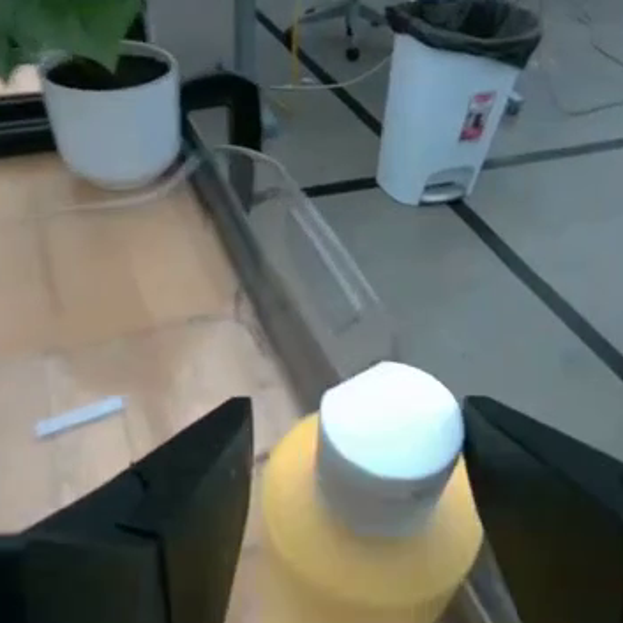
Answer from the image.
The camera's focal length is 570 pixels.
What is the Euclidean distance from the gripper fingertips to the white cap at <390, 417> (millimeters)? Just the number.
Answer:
12
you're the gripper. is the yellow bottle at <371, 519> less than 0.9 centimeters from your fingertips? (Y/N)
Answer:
N
